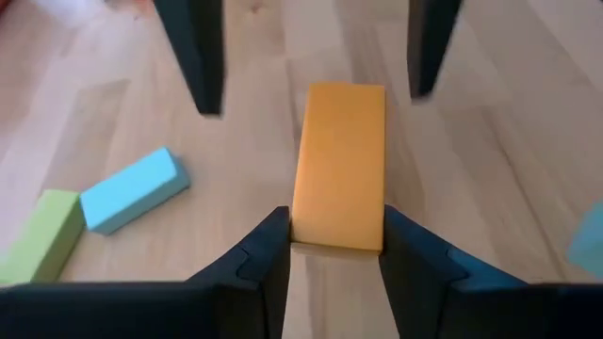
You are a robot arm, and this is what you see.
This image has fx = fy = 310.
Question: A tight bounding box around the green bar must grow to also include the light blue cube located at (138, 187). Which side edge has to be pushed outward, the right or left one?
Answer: right

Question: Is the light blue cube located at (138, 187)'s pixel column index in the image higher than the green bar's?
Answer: yes

